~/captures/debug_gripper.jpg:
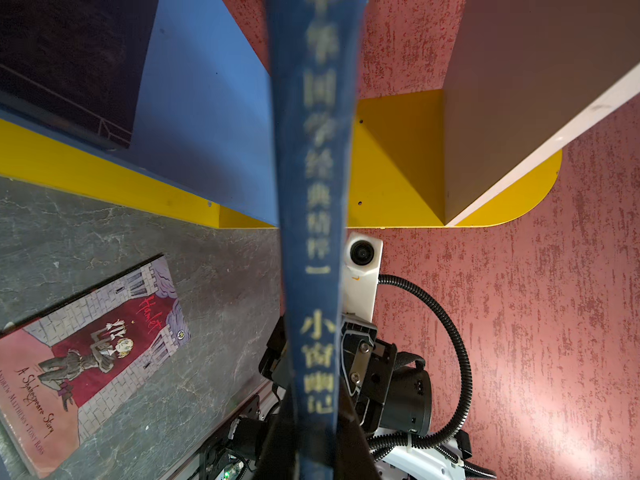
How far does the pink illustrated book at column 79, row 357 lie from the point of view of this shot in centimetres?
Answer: ~27.6 centimetres
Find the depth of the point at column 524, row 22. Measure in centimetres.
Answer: ~16.1 centimetres
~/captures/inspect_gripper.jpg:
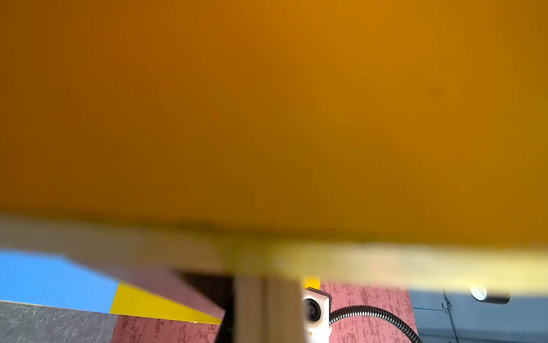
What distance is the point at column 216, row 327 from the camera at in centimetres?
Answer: ~77.7 centimetres
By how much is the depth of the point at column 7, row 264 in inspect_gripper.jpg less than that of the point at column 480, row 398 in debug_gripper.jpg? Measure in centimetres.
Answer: 48.1 centimetres
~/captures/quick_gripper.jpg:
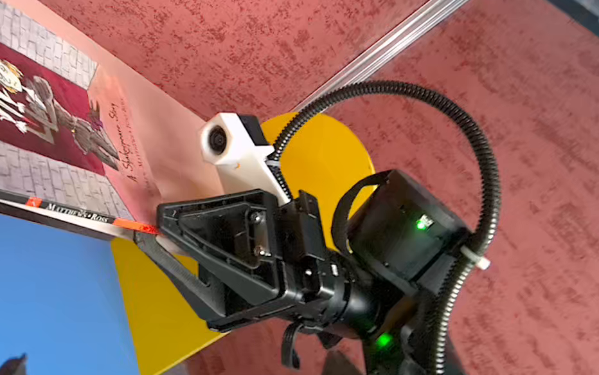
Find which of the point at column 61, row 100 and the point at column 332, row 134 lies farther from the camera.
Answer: the point at column 332, row 134
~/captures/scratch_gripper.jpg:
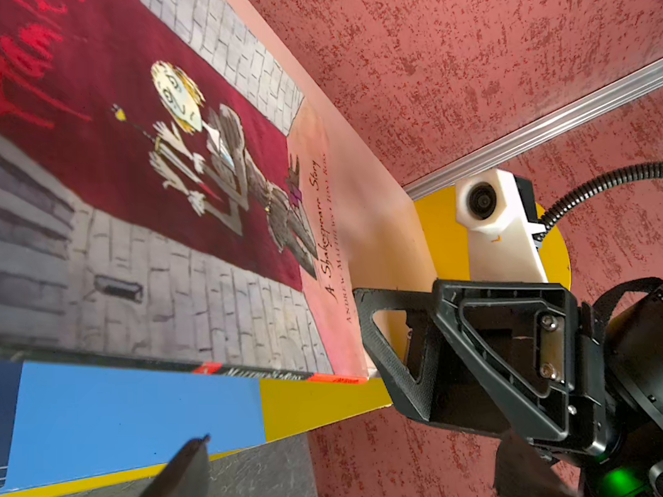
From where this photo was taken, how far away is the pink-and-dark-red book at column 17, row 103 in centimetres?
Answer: ~8.5 centimetres
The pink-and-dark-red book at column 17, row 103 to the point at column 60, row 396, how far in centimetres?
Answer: ~33.3 centimetres
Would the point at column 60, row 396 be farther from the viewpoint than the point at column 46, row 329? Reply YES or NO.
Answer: YES
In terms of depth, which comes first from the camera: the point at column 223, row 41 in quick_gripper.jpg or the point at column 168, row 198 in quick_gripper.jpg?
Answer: the point at column 168, row 198 in quick_gripper.jpg
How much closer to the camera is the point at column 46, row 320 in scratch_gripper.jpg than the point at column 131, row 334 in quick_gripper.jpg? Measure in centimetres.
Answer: 52.7 centimetres
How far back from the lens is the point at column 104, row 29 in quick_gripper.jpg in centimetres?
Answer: ~56.3 centimetres
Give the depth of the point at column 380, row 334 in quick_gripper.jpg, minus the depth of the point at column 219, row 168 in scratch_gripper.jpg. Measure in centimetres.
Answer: 20.2 centimetres
